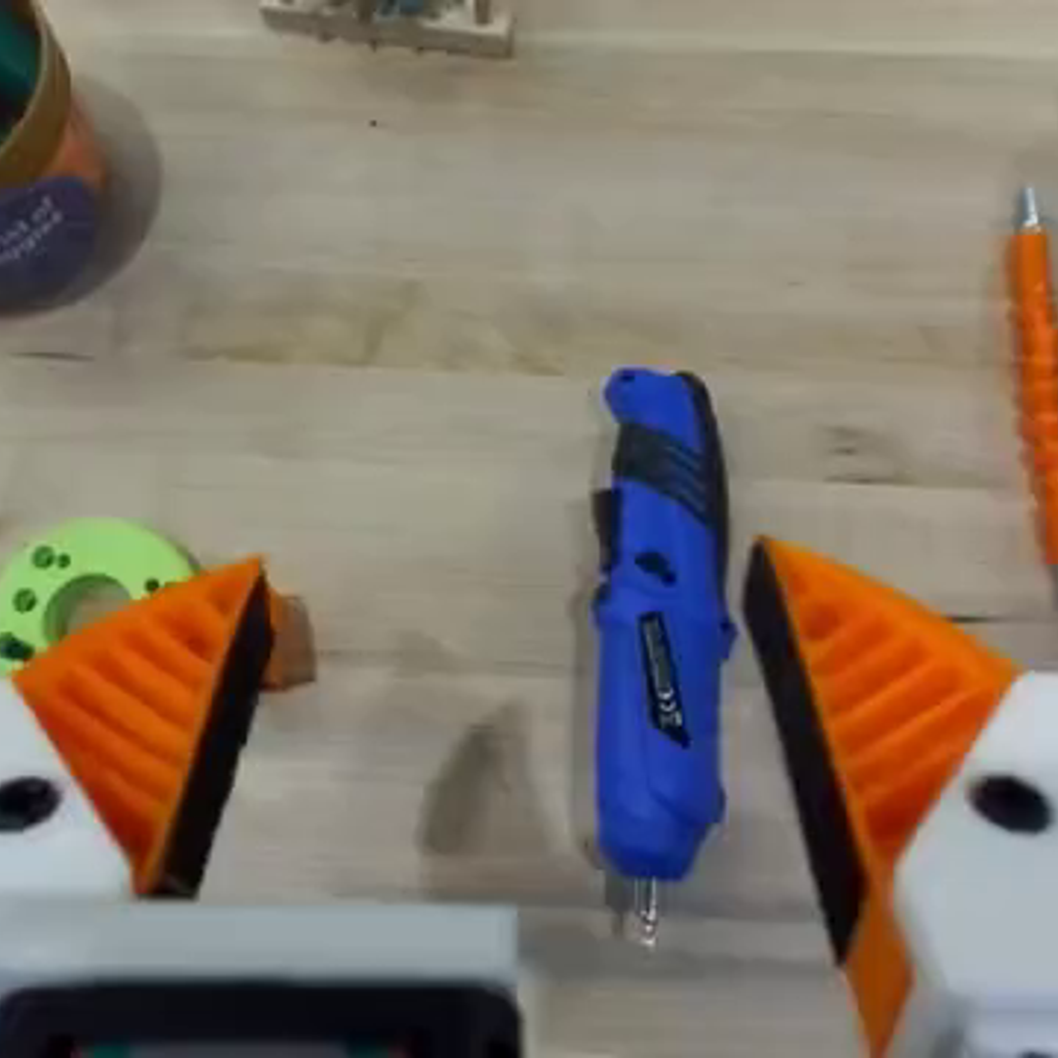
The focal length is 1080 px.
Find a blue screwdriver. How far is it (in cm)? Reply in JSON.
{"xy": [662, 509], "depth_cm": 42.7}
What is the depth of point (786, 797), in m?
0.43
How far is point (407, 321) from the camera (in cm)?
49.9
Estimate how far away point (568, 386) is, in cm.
48.6
